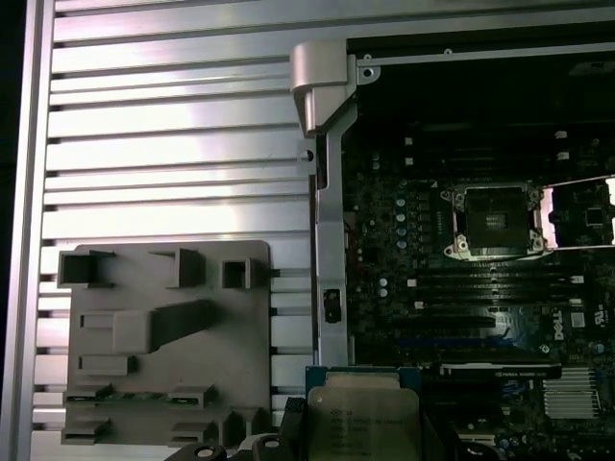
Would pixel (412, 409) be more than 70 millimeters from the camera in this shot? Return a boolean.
true

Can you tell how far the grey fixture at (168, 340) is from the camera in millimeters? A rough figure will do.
about 287 millimeters

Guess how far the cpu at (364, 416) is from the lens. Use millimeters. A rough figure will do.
about 138 millimeters

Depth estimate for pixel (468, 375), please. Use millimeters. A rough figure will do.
about 288 millimeters

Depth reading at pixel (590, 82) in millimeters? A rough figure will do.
about 268 millimeters

